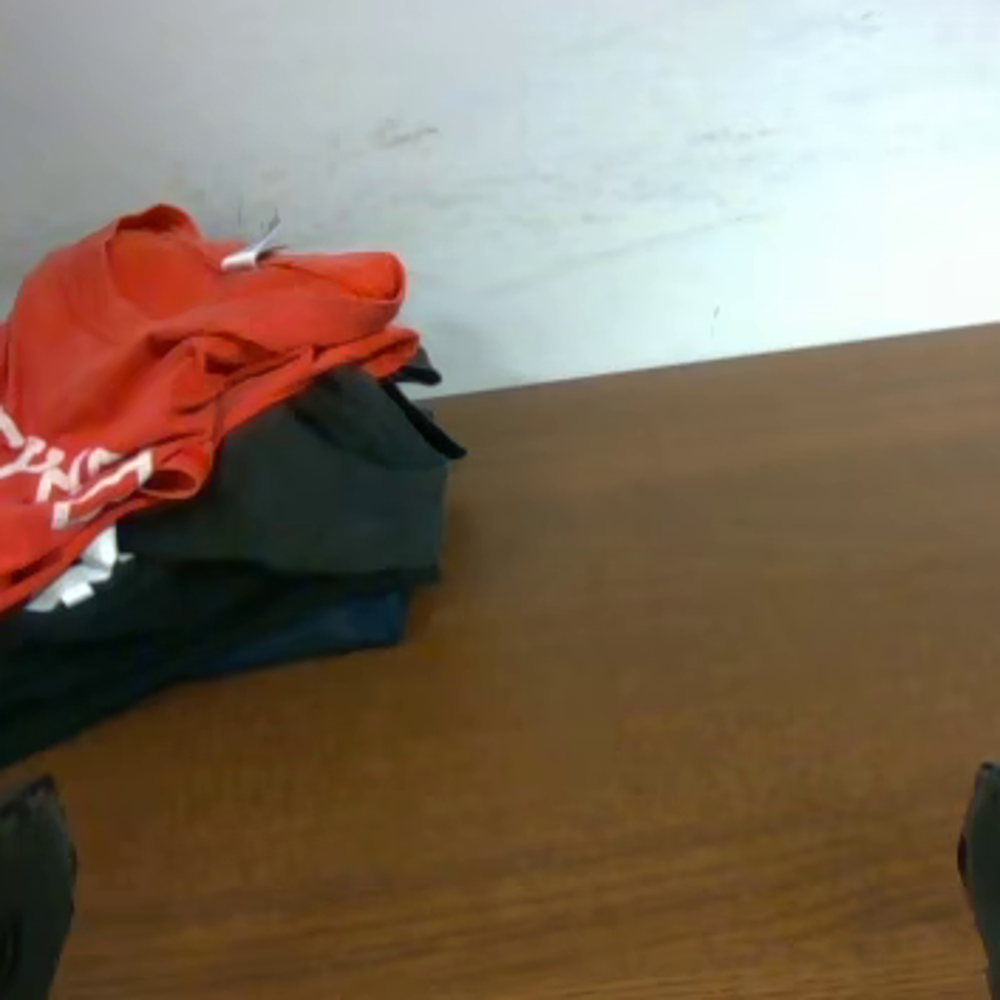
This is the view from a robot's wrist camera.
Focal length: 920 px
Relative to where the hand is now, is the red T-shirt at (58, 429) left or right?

Left, no doubt.

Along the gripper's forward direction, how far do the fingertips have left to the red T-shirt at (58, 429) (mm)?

Close to 284 millimetres.

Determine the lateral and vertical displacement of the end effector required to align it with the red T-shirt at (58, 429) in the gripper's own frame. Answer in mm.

You'd move 195 millimetres to the left and 72 millimetres down.

